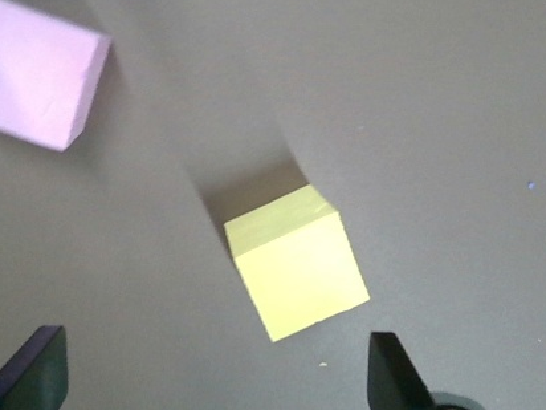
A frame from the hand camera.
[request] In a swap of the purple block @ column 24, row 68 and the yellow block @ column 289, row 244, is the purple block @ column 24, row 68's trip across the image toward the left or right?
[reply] right
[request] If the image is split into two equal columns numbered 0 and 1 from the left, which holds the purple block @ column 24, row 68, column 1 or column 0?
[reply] column 0
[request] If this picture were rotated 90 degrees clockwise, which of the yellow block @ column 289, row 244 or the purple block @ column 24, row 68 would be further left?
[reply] the yellow block
